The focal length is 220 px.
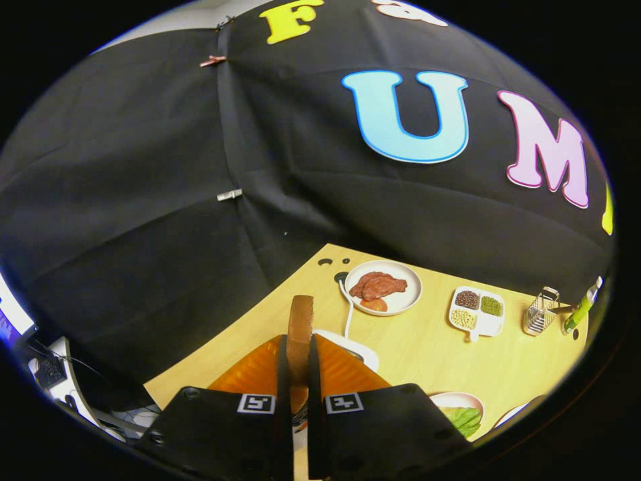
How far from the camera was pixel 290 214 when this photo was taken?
867 mm

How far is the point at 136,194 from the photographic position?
48.1cm

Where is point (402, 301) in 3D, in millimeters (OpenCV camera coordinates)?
(206, 170, 498)

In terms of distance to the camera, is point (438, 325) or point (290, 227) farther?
point (290, 227)

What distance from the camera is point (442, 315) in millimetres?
441

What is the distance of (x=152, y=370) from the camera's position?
20.50 inches

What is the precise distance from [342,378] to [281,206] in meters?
0.823

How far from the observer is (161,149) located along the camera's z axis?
51.3 centimetres

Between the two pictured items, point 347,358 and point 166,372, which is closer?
point 347,358

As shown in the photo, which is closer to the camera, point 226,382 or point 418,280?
point 226,382

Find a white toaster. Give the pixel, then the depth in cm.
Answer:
(358, 349), 23.5 cm

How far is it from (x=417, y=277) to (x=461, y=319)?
186 millimetres

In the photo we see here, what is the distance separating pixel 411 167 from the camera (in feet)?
1.761

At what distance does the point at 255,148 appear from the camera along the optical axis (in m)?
0.750

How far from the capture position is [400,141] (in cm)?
51.1

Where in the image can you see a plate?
[455,399]

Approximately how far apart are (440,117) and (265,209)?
74.1cm

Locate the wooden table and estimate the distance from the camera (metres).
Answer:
(422,347), 0.369 metres

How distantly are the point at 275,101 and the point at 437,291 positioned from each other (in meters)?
0.854

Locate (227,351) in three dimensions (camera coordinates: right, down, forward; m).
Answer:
(-0.199, 0.279, 0.388)
